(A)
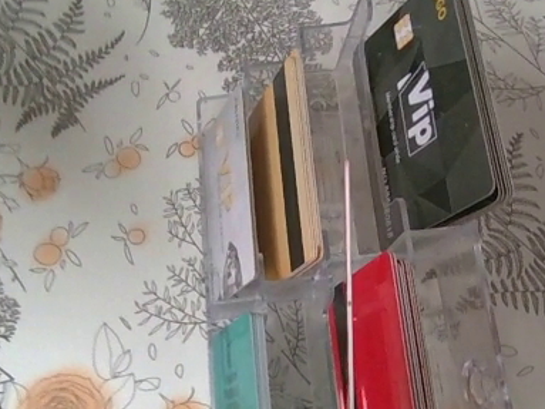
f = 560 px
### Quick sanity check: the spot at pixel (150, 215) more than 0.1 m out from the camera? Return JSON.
{"result": true}

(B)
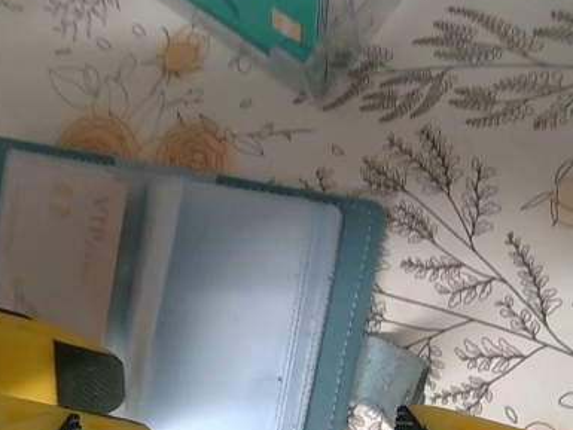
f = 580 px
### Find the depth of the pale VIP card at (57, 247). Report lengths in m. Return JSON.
{"result_m": 0.206}

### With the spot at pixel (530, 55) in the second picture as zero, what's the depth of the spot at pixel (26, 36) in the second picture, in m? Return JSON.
{"result_m": 0.052}

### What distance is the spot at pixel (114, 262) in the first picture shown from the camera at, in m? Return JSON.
{"result_m": 0.277}

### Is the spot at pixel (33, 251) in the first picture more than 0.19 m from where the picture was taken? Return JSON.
{"result": true}

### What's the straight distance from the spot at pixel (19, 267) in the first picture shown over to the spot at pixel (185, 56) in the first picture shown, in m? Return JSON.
{"result_m": 0.139}

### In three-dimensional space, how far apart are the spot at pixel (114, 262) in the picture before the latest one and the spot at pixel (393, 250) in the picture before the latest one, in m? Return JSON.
{"result_m": 0.149}

